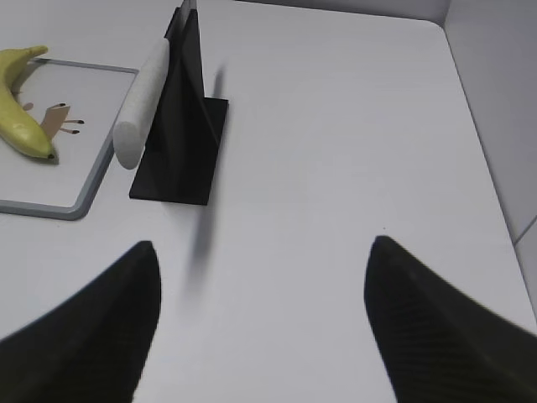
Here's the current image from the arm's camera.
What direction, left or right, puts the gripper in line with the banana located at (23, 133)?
left
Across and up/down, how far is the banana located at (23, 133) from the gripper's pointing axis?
left by 23.4 cm and down by 5.0 cm
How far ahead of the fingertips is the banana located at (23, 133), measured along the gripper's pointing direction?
about 30.0 cm
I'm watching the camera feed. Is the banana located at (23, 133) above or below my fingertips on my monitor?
above
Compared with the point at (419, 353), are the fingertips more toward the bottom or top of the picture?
top
